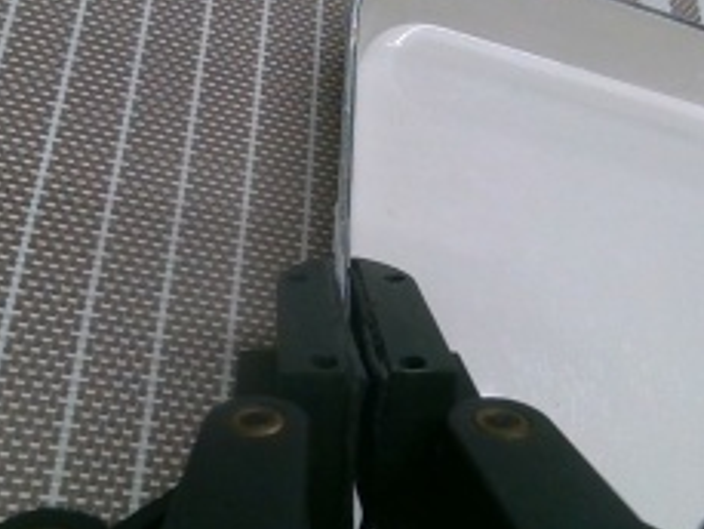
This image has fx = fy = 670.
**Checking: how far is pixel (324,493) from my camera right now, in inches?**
3.2 in

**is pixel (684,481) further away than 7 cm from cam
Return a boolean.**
true

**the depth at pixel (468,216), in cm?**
14.9 cm

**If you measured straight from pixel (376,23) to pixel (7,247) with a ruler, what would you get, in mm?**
95 mm

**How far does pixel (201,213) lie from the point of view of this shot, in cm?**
12.6 cm

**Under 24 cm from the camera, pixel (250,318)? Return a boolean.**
true

